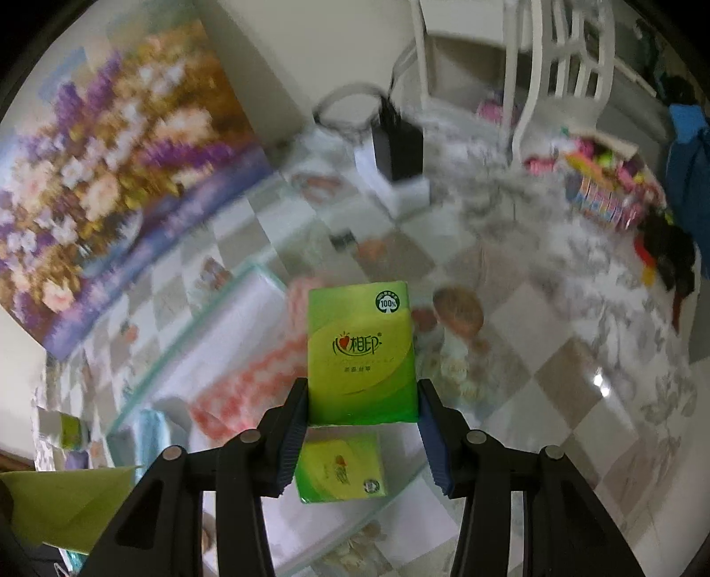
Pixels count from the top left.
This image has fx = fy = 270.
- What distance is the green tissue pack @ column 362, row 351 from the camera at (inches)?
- approx. 4.4 inches
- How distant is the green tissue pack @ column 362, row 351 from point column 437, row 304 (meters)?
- approx. 0.142 meters
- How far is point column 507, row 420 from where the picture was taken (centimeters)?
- approx. 18.3 centimeters
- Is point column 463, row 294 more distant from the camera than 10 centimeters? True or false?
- true
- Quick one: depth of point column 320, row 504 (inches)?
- approx. 6.9 inches
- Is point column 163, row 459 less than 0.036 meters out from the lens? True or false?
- false
